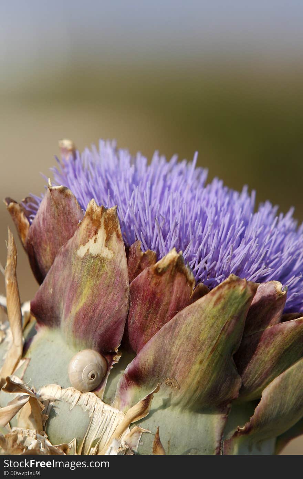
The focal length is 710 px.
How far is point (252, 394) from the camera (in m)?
0.22
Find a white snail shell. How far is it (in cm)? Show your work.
Location: (87, 369)
Opposite edges: (78, 390), (95, 351)
Size in pixels = √((95 - 78)² + (390 - 351)²) = 43 px
Actual size ≈ 1.3 cm
Distance from the camera = focal length · actual size / size in pixels = 710 · 1.3 / 43 = 21.5 cm
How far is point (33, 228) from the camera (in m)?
0.24
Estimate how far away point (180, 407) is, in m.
0.21
